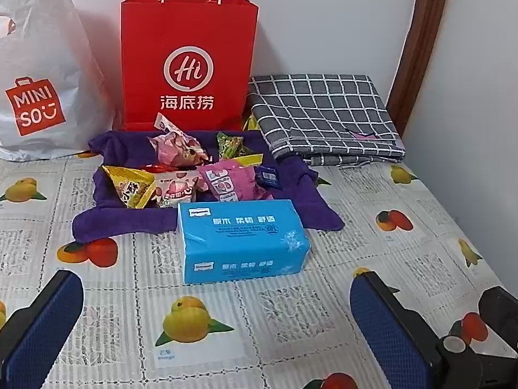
Out of the grey checked fabric at (325, 118) and the blue tissue pack, which is the smaller object in actual size?

blue tissue pack

In image coordinates, is the purple cloth at (130, 149) located right or left of the blue tissue pack?

left

Keeping the grey checked fabric at (325, 118) where it is, which way must the white plastic shopping bag at (32, 76) be moved to reach it, right or left?

right

If the grey checked fabric at (325, 118) is the reference, is the blue tissue pack farther from the camera or closer?

closer

In comparison to the white plastic shopping bag at (32, 76), how is the grey checked fabric at (325, 118) placed relative to the camera: farther or closer?

farther

Looking from the purple cloth at (130, 149) in the image, is the white plastic shopping bag at (32, 76) up or down?

up

in terms of distance from the camera, is the blue tissue pack farther or closer than the purple cloth at (130, 149)?

closer

